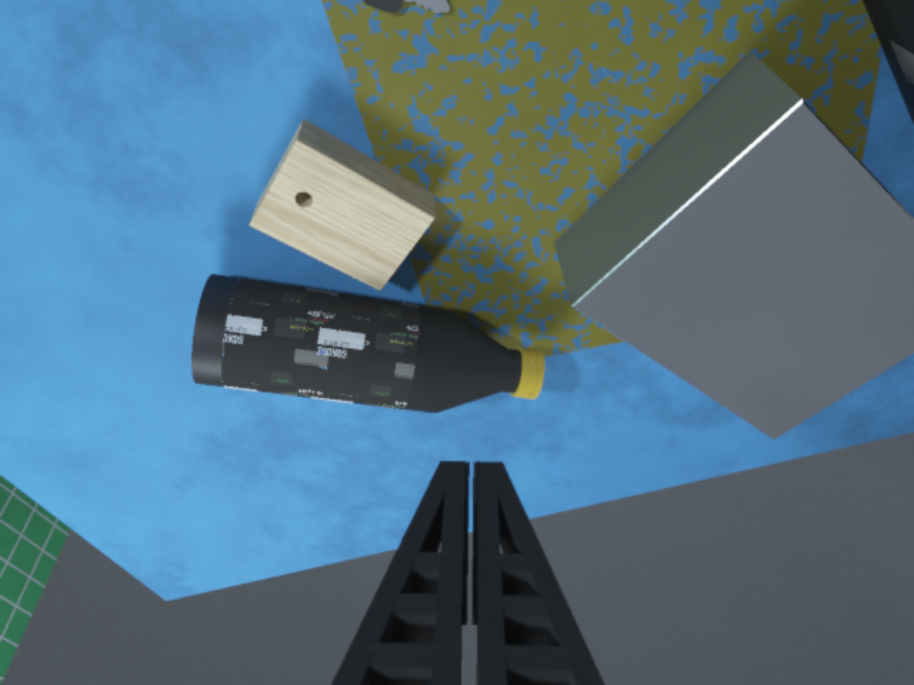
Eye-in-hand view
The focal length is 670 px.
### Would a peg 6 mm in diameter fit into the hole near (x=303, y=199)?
Yes

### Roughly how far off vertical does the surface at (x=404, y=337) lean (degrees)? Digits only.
28

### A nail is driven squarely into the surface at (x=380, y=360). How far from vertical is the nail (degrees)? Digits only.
35

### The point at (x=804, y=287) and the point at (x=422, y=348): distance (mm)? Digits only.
195

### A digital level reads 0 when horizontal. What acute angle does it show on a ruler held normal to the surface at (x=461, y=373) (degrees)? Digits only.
50

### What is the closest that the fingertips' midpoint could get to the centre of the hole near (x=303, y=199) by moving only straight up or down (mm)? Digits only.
95

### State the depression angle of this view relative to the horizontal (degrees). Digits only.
48

